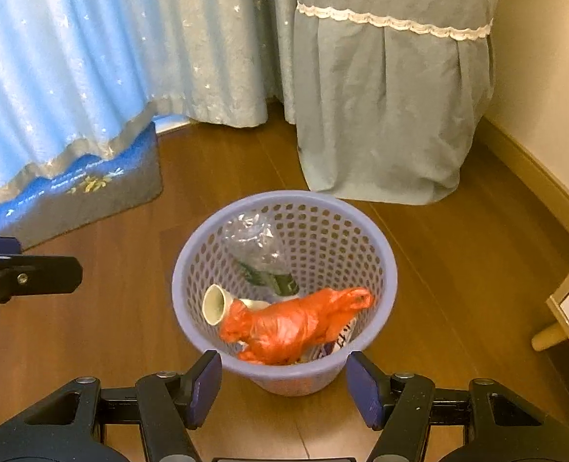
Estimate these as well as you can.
> Work out how far the paper cup @ (214, 305) is from the camera's viewpoint. Give it in cm.
43.2 centimetres.
> Estimate the camera's range to the point at (269, 165). Give it in cm.
83.1 centimetres.
> The point at (405, 341) from the paper cup @ (214, 305), distance in cm?
30.4 centimetres.
> Is it the case that the point at (28, 395) lies farther from the camera than the point at (551, 207)?
No.
> Measure how much further back the point at (143, 287) is relative to the point at (273, 356). Give it in cm.
25.7 centimetres.
